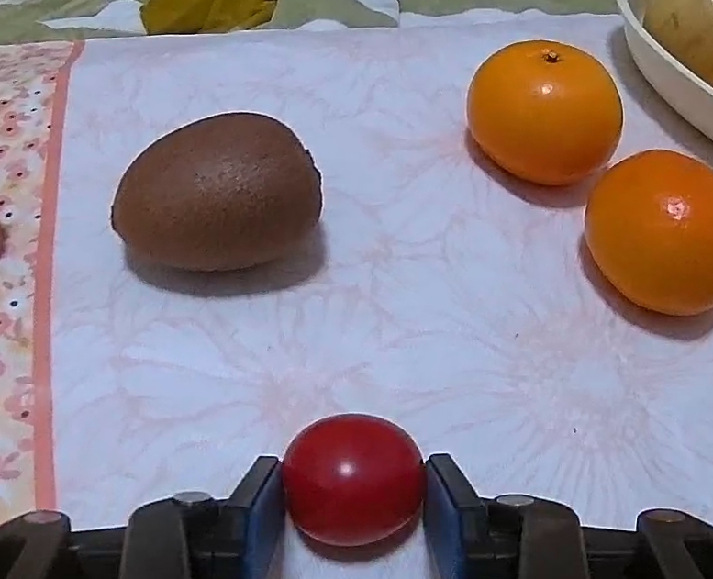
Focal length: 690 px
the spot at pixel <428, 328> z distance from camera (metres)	0.205
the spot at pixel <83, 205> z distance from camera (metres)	0.226
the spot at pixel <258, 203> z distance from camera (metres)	0.193
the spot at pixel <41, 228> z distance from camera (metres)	0.218
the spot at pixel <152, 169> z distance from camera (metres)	0.192
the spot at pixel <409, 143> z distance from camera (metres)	0.261
